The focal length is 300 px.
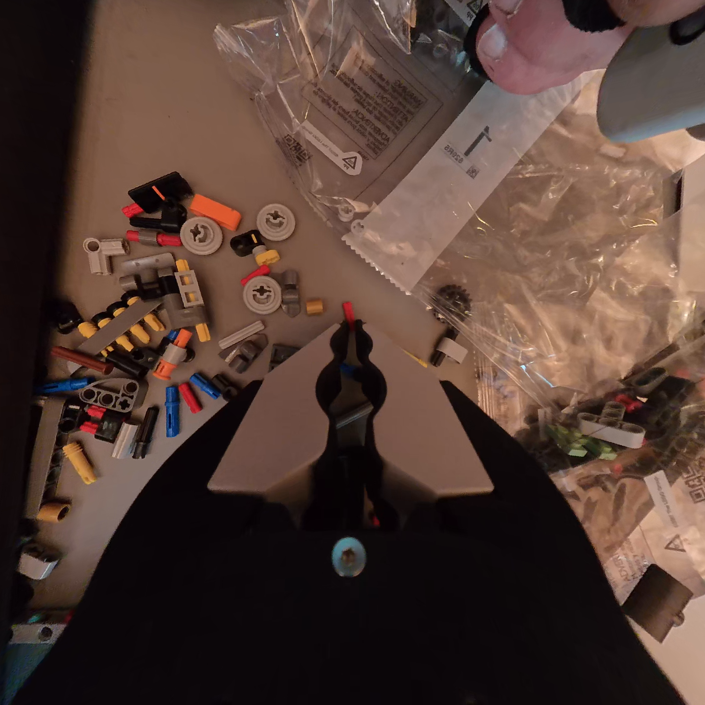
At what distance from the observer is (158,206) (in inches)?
5.67

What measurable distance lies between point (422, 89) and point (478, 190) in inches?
2.47

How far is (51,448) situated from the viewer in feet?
0.43

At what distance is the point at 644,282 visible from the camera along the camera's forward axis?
16.1 cm

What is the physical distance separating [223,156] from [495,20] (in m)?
0.12

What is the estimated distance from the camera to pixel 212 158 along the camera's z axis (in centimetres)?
15.0

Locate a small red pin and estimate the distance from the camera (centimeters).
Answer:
(348, 311), 15.2 centimeters

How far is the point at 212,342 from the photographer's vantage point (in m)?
0.15

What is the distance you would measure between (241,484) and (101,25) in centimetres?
22.8

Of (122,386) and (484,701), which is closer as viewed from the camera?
(484,701)

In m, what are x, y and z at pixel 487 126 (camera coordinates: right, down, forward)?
(0.074, -0.124, 0.162)

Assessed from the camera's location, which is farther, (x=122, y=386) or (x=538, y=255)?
(x=538, y=255)

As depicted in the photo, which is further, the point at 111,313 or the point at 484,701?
the point at 111,313

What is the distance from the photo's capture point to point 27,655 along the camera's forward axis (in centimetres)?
13.3

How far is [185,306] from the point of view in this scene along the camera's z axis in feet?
0.44

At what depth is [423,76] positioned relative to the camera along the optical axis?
6.33 inches

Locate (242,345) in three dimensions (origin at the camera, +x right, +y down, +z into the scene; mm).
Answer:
(-53, -3, 144)

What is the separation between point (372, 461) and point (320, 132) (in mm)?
165
